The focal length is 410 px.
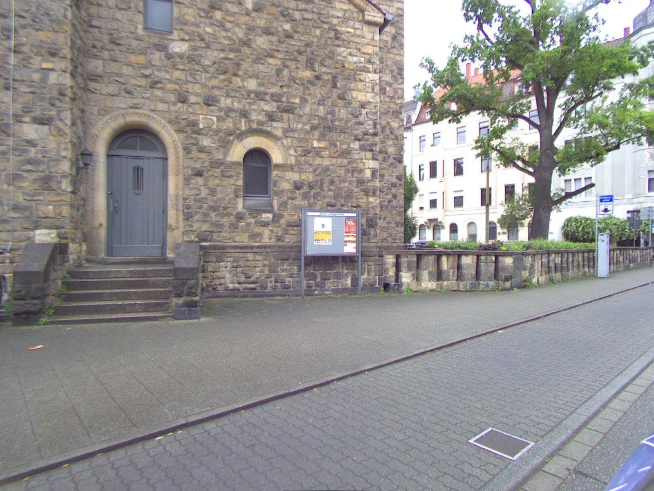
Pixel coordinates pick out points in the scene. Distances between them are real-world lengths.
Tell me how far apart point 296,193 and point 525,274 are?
7453 mm

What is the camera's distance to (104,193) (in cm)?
861

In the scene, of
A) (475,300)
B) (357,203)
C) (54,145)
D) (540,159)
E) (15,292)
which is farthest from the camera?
(540,159)

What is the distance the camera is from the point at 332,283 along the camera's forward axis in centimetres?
981

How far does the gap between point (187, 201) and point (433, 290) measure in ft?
21.2

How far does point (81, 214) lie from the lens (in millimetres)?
8157

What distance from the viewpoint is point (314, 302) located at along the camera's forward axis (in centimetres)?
864

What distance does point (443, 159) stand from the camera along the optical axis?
157 feet

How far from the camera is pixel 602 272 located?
15808 mm

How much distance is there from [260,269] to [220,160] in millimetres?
2551

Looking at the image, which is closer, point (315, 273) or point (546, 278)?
point (315, 273)

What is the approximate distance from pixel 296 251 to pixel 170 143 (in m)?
3.63

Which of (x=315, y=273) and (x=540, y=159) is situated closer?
(x=315, y=273)

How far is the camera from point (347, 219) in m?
9.70

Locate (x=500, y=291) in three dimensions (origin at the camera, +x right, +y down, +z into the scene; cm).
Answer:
(464, 119, 1086)

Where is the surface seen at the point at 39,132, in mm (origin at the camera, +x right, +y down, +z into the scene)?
(-5133, -1936, 7245)

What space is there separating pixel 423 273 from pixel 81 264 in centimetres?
782

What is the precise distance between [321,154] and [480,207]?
39271 mm

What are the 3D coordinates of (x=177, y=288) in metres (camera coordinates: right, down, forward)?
(-2.46, 0.68, 6.71)

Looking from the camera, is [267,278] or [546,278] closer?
[267,278]

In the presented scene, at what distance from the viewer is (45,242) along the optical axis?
7.28 metres

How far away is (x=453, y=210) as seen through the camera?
47.6 m

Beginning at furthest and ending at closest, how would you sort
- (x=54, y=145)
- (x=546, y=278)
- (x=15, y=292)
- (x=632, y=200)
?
(x=632, y=200)
(x=546, y=278)
(x=54, y=145)
(x=15, y=292)
